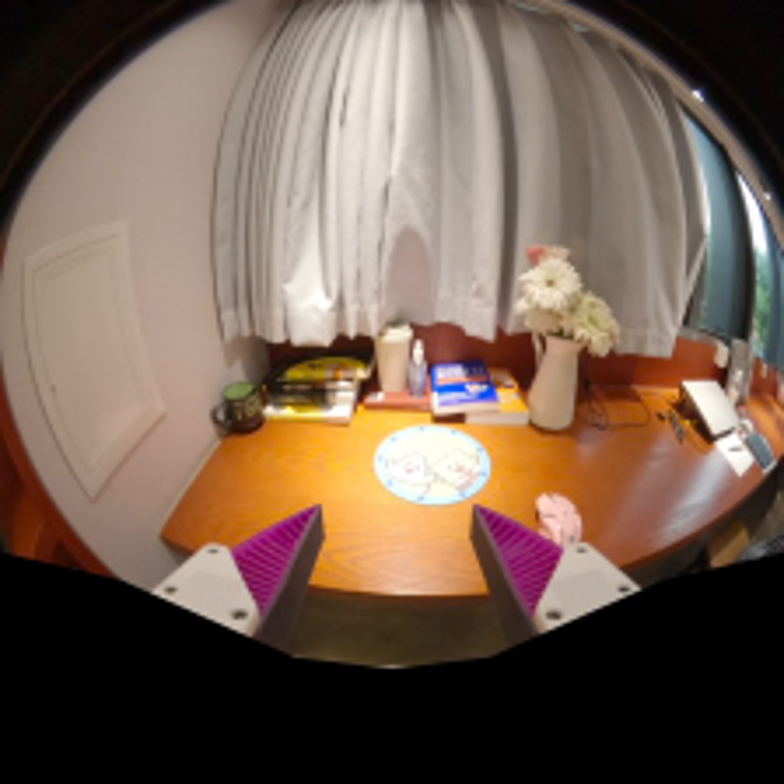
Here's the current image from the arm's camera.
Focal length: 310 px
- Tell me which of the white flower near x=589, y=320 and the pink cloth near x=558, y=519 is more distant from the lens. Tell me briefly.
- Farther: the white flower
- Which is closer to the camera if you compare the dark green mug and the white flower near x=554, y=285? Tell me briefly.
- Looks like the white flower.
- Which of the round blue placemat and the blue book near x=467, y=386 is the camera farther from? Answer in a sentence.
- I'd go with the blue book.
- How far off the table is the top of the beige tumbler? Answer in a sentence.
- Its top is 184 mm up.
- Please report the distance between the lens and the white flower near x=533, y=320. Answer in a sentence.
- That's 535 mm.
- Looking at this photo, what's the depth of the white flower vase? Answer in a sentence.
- Its depth is about 606 mm.
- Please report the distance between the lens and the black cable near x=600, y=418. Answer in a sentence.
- Its depth is about 654 mm.
